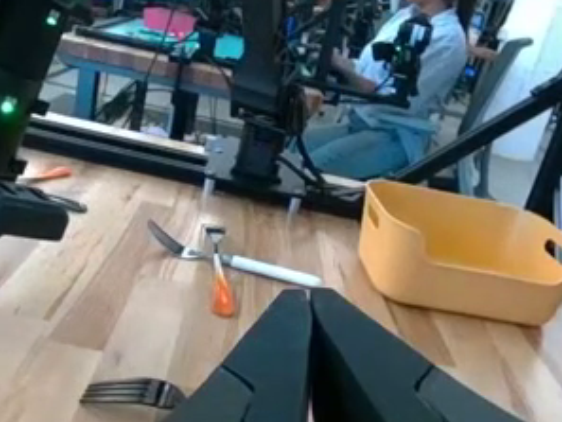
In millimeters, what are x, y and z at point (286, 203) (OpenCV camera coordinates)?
(7, -9, 759)

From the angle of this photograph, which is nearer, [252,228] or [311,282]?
[311,282]

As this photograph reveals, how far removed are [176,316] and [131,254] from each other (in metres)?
0.103

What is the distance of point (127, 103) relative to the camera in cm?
239.1

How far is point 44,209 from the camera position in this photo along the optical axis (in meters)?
0.344

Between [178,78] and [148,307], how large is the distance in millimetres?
1397

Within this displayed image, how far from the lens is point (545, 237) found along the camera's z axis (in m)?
0.652

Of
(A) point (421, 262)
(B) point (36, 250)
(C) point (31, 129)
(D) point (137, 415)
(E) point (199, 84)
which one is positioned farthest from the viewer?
(E) point (199, 84)

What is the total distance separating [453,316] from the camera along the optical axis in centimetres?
57.9

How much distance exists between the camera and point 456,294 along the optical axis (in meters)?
0.569

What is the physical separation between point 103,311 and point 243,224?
0.828ft

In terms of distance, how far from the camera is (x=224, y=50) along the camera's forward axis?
1.908 meters

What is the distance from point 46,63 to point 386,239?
13.09 inches

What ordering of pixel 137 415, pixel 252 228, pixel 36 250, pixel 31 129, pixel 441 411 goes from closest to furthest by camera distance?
1. pixel 441 411
2. pixel 137 415
3. pixel 36 250
4. pixel 252 228
5. pixel 31 129

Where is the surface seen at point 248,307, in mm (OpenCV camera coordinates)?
(-27, 79, 503)

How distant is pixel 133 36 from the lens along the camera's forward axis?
1930 mm

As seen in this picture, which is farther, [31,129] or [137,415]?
[31,129]

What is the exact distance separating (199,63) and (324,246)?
125.9 centimetres

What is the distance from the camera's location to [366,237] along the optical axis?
2.027 feet

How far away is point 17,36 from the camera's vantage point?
34.6 cm

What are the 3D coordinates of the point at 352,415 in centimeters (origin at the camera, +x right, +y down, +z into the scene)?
(0.9, 2.5, 7.4)

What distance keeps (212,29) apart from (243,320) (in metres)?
1.614

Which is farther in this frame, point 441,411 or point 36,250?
point 36,250
